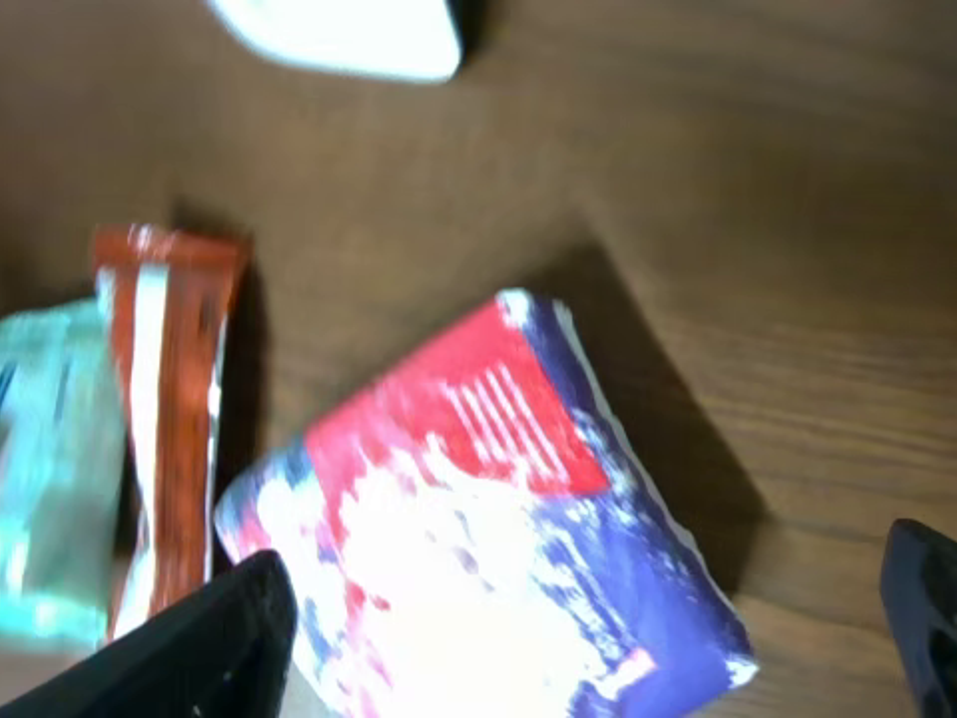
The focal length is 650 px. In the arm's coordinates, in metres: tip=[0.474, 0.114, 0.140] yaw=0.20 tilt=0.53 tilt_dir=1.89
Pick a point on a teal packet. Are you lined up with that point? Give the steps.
Teal packet: at (30, 429)
Spot straight below the gripper: (590, 512)
Offset right in the picture ≈ -0.193 m
Offset up in the picture ≈ 0.021 m
Picture right, in the arm's axes = (cos(yaw), sin(yaw)) = (cos(0.20), sin(0.20)) = (0.980, 0.199)
Picture up, in the arm's axes = (-sin(yaw), cos(yaw)) = (-0.199, 0.980)
Move = offset right × picture right + offset up × picture up = -0.193 × (0.980, 0.199) + 0.021 × (-0.199, 0.980) = (-0.193, -0.018) m
Goal = tip + move = (0.474, 0.114) + (-0.193, -0.018) = (0.281, 0.096) m
Length of the move = √((-0.193)² + (-0.018)²) = 0.194 m
Lined up (within 0.02 m)? 0.194 ≥ 0.02, so no
